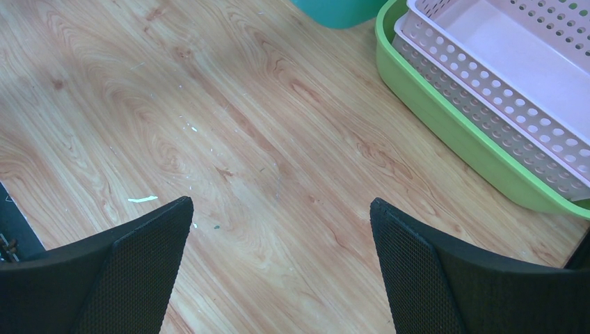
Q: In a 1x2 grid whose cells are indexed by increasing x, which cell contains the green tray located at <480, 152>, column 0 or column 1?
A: column 1
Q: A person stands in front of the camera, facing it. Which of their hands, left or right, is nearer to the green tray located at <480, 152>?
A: left
